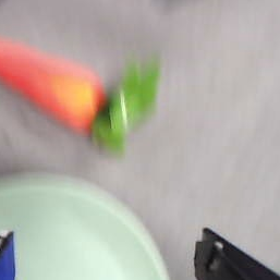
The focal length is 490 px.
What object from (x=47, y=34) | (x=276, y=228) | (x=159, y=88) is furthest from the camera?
(x=47, y=34)

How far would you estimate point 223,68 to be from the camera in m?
0.429

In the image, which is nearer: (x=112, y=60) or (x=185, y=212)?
(x=185, y=212)

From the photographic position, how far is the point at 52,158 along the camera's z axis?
400mm

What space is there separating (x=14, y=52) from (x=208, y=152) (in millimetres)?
195

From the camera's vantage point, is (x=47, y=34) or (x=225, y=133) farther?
(x=47, y=34)

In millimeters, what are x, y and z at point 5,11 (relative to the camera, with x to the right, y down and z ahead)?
(-129, -123, 467)

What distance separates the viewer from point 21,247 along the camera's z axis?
1.197 feet

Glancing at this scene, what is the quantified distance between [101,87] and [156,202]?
0.372 feet

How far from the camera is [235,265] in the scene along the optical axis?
0.107 m

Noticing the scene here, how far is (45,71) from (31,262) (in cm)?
15.5

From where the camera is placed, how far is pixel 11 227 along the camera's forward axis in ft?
1.224

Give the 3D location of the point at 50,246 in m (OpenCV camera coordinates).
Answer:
(-0.066, 0.080, 0.363)

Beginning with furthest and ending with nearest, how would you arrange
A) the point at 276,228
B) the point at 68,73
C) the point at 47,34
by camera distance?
the point at 47,34
the point at 68,73
the point at 276,228

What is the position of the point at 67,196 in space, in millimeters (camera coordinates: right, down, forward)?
(-56, 44, 376)

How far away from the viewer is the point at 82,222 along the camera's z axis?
0.371m

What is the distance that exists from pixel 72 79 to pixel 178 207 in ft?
0.427

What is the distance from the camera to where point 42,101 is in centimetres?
39.8

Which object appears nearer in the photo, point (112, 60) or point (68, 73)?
point (68, 73)

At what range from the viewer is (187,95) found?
1.375 feet

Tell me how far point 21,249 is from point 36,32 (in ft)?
0.671

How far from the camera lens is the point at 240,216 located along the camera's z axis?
0.374 m

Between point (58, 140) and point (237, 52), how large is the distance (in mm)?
171
